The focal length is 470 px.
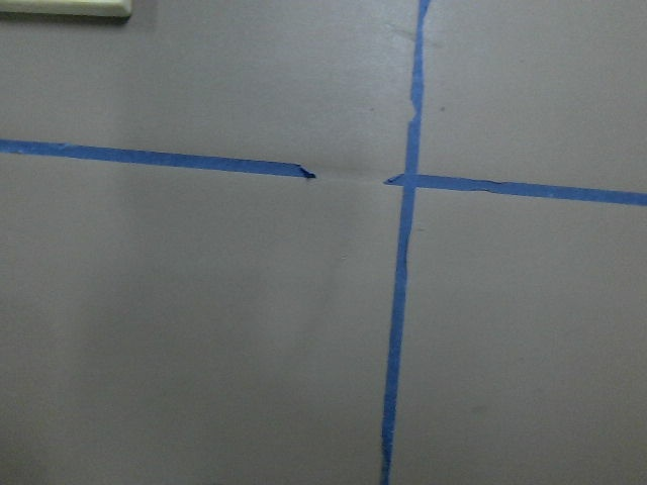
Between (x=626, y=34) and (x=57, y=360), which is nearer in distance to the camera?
(x=57, y=360)

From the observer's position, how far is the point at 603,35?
370 mm

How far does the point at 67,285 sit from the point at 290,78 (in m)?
0.23

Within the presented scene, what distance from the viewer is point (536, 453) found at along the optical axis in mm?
359

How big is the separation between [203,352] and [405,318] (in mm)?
155

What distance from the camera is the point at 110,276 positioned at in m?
0.35

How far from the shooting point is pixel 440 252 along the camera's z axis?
360 millimetres

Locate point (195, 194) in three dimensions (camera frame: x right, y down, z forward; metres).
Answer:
(-0.098, -0.035, 0.353)

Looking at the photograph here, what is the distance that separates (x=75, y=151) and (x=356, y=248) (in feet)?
0.73

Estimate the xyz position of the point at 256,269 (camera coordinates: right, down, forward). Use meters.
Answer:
(-0.052, 0.021, 0.354)

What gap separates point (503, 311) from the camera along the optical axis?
0.36 m

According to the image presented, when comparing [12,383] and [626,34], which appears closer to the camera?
[12,383]

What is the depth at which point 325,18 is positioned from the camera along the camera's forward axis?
1.184ft

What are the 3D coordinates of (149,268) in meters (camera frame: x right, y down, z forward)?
(-0.132, 0.020, 0.351)

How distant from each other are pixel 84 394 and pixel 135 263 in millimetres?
104

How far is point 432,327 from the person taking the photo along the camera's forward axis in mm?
358

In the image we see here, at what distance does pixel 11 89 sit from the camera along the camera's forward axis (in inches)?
13.76

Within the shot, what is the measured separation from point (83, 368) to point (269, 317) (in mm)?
142

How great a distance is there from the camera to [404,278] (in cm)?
35.8

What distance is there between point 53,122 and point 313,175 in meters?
0.20
